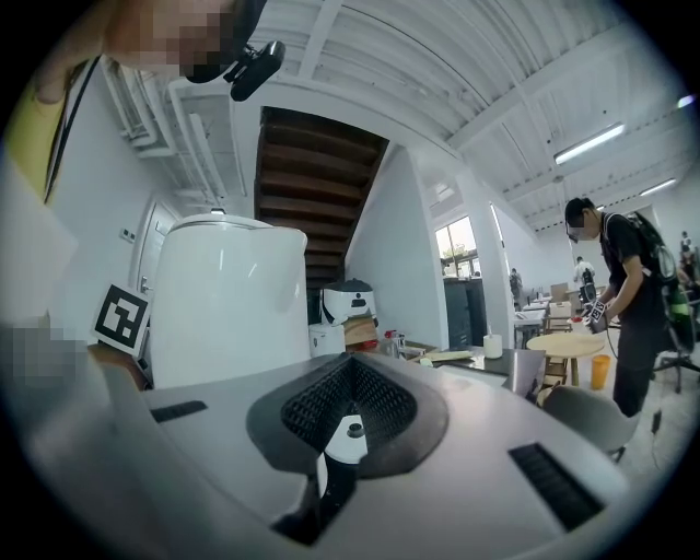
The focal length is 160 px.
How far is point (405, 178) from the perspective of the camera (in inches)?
58.92

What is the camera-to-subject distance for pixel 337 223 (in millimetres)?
2279

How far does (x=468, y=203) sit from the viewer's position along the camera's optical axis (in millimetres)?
1699

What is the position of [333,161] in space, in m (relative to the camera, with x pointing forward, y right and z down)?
(1.591, -0.214, -1.261)

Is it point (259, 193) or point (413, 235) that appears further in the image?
point (259, 193)

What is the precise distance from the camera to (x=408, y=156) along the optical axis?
4.670 feet

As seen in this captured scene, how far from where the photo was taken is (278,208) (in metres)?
1.76

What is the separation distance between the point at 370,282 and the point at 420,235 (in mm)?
959

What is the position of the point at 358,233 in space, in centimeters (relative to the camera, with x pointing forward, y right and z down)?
(245.8, 8.5, -65.1)

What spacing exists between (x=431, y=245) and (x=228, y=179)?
2.70m

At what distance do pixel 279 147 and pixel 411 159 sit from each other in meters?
1.36

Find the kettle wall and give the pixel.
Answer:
[231,301]

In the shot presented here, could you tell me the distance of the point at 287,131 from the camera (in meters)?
1.22

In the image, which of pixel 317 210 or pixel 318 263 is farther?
pixel 318 263

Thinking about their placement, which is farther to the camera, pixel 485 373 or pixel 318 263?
pixel 318 263

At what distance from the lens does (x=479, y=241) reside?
161.4 cm

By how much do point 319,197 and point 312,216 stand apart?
0.862 feet

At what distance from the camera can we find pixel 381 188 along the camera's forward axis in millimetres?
1889
